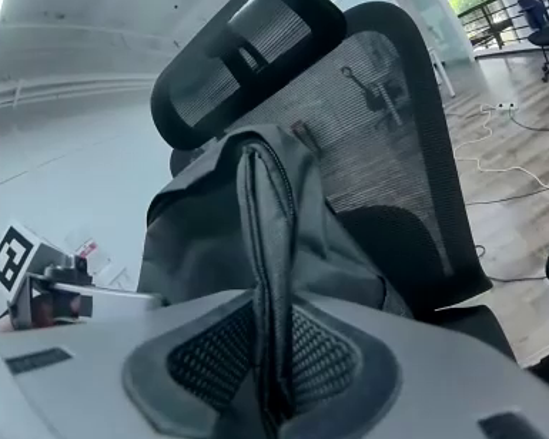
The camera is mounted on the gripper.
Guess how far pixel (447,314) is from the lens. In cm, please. It's 37.0 centimetres away.
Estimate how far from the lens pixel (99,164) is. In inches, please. About 83.9 inches.
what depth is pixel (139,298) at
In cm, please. I'd estimate 17.6 centimetres.
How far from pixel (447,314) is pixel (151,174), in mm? Just about 3268 millimetres.
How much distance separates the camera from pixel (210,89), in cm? Looks like 33.7 centimetres.
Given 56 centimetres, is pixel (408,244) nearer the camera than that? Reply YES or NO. YES
